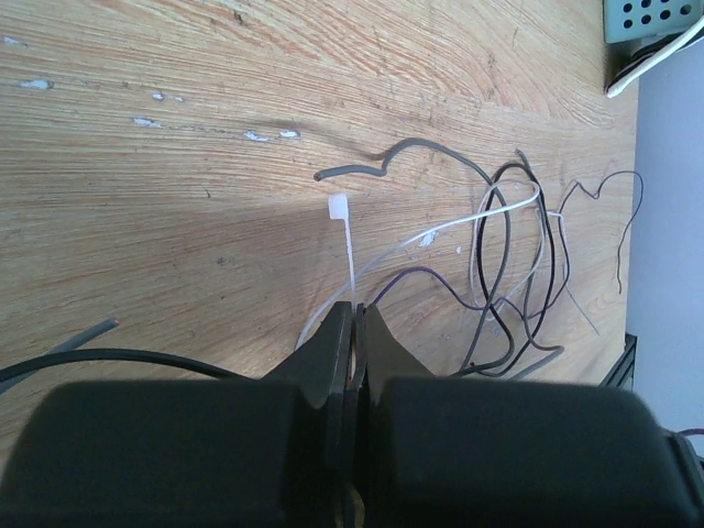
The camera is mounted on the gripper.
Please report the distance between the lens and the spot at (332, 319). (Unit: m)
Roughly 0.123 m.

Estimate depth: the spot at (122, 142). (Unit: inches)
Roughly 4.8 in.

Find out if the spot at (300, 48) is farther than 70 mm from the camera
Yes.

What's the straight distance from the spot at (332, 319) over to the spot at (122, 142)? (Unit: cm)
Roughly 7.8 cm.

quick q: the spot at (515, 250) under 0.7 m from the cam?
Yes.

